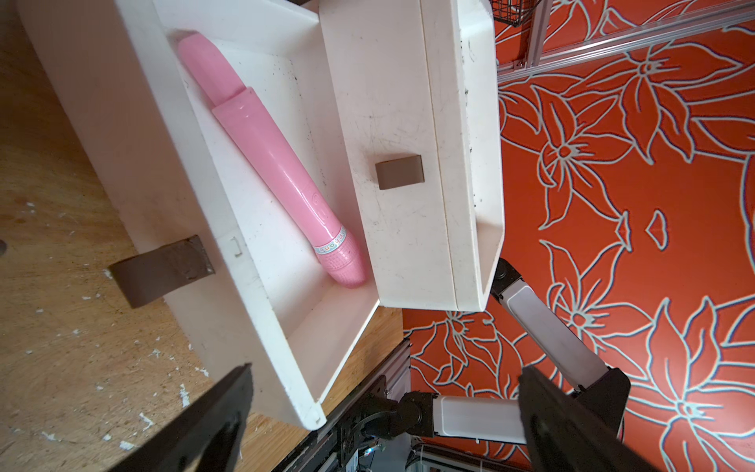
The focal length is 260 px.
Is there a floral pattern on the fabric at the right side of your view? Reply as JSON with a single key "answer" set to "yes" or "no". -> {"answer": "yes"}
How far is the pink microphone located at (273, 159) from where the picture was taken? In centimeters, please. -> around 20.5 cm
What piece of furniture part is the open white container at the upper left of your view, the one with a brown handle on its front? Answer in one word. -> Drawer
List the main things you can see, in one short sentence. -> I can see white drawers with brown handles, a pink wand-shaped object, a wooden surface, a red-orange cloth with white flower outlines, a jointed white-and-black arm and my dark gripper fingers.
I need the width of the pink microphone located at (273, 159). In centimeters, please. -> around 3.3 cm
